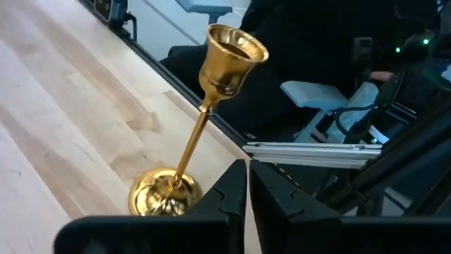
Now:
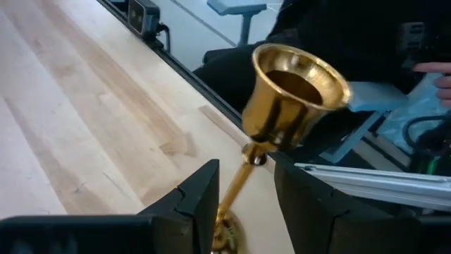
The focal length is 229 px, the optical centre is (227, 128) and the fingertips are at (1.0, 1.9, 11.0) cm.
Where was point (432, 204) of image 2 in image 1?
[345, 164]
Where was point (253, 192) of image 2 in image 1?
[209, 162]
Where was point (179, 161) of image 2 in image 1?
[144, 135]
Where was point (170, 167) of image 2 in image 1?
[136, 140]
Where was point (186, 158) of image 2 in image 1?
[151, 133]
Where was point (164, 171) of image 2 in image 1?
[130, 142]
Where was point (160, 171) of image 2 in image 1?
[126, 142]
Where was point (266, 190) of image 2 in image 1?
[220, 161]
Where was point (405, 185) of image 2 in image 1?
[328, 151]
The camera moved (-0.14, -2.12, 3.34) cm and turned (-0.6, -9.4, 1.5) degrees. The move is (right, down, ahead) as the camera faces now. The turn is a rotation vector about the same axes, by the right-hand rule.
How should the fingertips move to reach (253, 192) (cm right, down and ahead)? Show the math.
Same point in image 1: (209, 162)
Lens distortion: small
With the camera's turn undone = (209, 162) rotated by (0.6, 9.4, -1.5) degrees = (248, 160)
Disparity in y = 160 - 192 = -32 px
Pixels from centre = 160 - 128 = 32 px
Depth = (focal length × move down - pixels from centre × move ahead) / disparity = (229 × (-2.12) - 32 × 3.34) / (-32) = (-485.48 - 106.88) / (-32) = -592.36 / (-32) = 18.5 cm
Right of the camera = (x - centre x) × depth / focal length = (253 - 227) × 18.5 / 229 = 2.1 cm
Down from the camera = (y - centre y) × depth / focal length = (192 - 128) × 18.5 / 229 = 5.2 cm
Offset = (right, down, depth) - fingertips = (2.1, 5.2, 18.5) - (1.0, 1.9, 11.0) = (1.1, 3.3, 7.5) cm
Would the fingertips close on that exact spot? no
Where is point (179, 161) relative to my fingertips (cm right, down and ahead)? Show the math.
Same point in image 1: (144, 135)
Lens distortion: small
With the camera's turn undone = (144, 135) rotated by (0.6, 9.4, -1.5) degrees = (185, 134)
Disparity in y = 134 - 161 = -27 px
Pixels from centre = 134 - 128 = 6 px
Depth = (focal length × move down - pixels from centre × move ahead) / disparity = (229 × (-2.12) - 6 × 3.34) / (-27) = (-485.48 - 20.04) / (-27) = -505.52 / (-27) = 18.7 cm
Right of the camera = (x - centre x) × depth / focal length = (179 - 227) × 18.7 / 229 = -3.9 cm
Down from the camera = (y - centre y) × depth / focal length = (161 - 128) × 18.7 / 229 = 2.7 cm
Offset = (right, down, depth) - fingertips = (-3.9, 2.7, 18.7) - (1.0, 1.9, 11.0) = (-4.9, 0.8, 7.7) cm
Would the fingertips close on that exact spot? no
